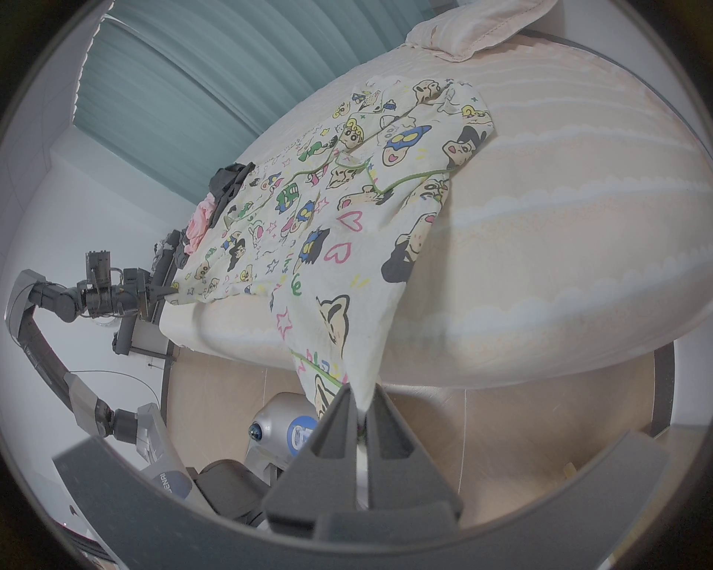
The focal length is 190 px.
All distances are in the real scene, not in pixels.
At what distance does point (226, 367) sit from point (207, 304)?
0.97 m

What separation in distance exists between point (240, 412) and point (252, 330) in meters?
0.98

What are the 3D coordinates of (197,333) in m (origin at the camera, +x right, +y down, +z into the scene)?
(-0.352, 0.107, 0.345)

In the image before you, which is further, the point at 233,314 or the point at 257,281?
the point at 233,314

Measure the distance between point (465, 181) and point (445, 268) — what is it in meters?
0.08

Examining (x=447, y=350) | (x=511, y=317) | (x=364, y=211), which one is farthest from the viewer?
(x=364, y=211)

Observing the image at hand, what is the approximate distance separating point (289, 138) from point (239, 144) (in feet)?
5.01

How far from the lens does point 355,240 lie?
0.12 meters

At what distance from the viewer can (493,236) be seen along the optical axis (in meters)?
0.11

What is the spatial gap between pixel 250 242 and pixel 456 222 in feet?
0.99

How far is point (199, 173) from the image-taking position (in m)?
1.58

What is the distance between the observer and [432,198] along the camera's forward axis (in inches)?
4.55

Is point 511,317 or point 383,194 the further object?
point 383,194

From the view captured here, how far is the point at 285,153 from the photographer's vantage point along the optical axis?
1.319 ft

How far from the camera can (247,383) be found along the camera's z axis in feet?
2.80

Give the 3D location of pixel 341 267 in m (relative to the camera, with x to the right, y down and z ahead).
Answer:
(-0.009, -0.011, 0.117)

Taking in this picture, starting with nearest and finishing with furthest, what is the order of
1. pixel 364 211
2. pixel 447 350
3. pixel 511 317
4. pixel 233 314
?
pixel 511 317
pixel 447 350
pixel 364 211
pixel 233 314

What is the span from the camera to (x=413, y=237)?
0.332 feet

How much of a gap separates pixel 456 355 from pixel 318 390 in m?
0.09

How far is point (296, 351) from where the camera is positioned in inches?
4.96

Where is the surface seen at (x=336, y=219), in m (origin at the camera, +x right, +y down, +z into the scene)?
(-0.016, -0.053, 0.151)

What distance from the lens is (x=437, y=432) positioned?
0.39 m

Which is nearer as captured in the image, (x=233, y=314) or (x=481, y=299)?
(x=481, y=299)
